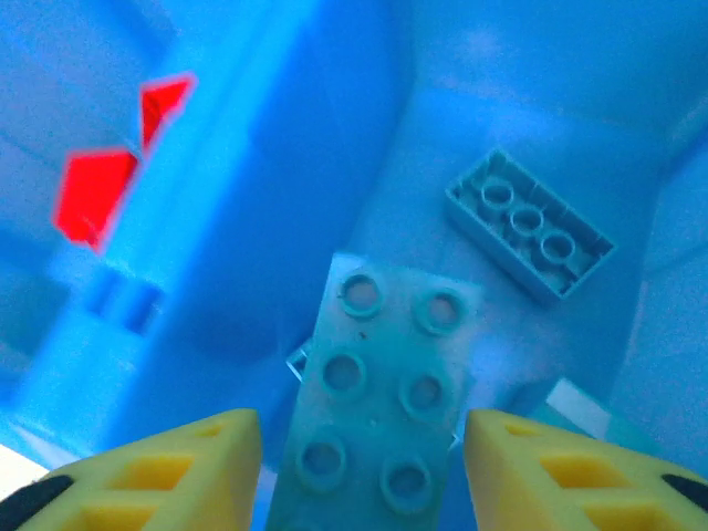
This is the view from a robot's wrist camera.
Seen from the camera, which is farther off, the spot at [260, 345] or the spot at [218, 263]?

spot at [260, 345]

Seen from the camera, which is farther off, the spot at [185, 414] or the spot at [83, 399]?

spot at [185, 414]

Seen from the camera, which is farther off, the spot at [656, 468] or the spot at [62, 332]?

spot at [62, 332]

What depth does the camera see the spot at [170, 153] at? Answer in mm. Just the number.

105

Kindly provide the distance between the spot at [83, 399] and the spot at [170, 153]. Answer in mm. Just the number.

59

